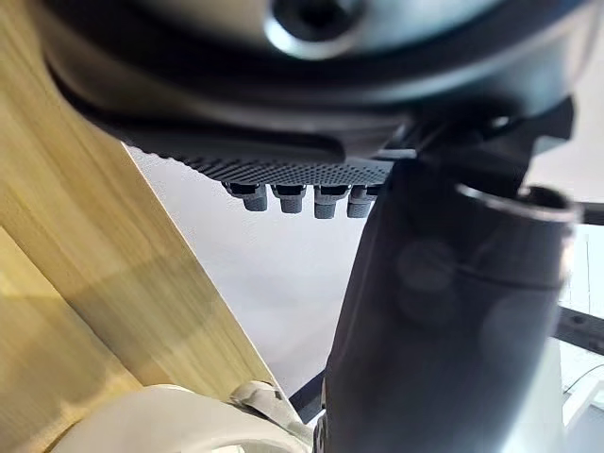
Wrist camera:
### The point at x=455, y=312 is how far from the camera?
approximately 4.6 centimeters

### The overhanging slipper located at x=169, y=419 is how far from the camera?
approximately 8.2 centimeters

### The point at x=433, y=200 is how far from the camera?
approximately 5.0 centimeters

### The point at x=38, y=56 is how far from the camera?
approximately 11.5 centimeters

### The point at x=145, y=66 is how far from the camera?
approximately 4.5 centimeters

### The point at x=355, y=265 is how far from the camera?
approximately 6.5 centimeters

